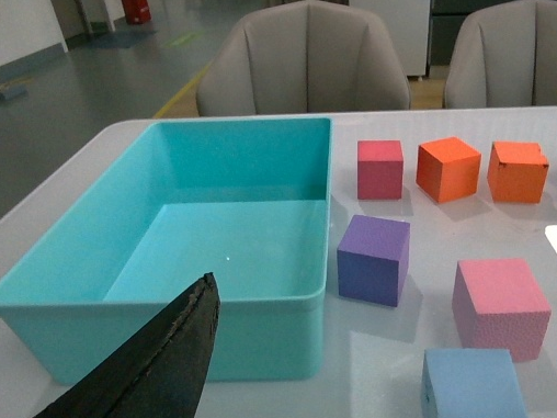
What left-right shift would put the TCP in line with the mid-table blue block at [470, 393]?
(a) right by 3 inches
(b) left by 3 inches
a
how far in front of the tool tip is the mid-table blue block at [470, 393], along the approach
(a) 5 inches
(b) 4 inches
b
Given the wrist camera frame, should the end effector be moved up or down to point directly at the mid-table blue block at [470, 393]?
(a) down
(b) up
a
